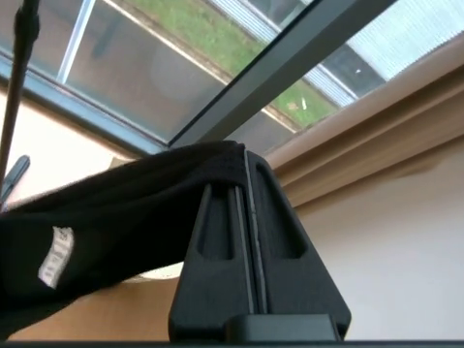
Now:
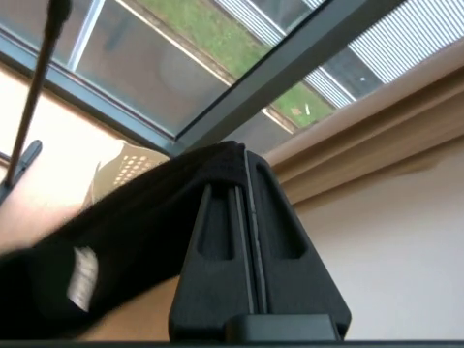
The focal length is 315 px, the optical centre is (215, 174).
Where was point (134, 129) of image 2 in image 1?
[125, 138]
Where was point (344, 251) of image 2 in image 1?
[349, 257]
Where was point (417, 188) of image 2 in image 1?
[423, 189]
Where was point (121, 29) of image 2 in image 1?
[110, 33]
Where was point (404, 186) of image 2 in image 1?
[409, 187]
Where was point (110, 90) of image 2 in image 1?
[100, 98]
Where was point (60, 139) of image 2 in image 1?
[49, 152]
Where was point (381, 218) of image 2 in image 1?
[386, 222]
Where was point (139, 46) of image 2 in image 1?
[126, 51]
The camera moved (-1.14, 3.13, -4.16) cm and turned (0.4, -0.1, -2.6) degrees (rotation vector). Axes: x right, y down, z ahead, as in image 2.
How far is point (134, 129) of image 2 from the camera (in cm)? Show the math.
Match in image 1: (125, 138)
Lens distortion: small
Without the rotation = (125, 138) rotated by (-0.4, 0.1, 2.6) degrees = (127, 136)
Disparity in x = 127 − 134 = -7 px, too small to triangulate
Depth ≈ 128.2 cm
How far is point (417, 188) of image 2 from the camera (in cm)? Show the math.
Match in image 1: (423, 189)
Lens distortion: small
Without the rotation = (423, 189) rotated by (-0.4, 0.1, 2.6) degrees = (423, 201)
Disparity in y = 201 − 188 = 13 px
Pixels from centre = 201 − 174 = 27 px
Depth = (focal length × move down − pixels from centre × move ahead) / disparity = (315 × 3.13 − 27 × (-4.16)) / 13 = (985.95 − (-112.32)) / 13 = 1098.27 / 13 = 84.5 cm
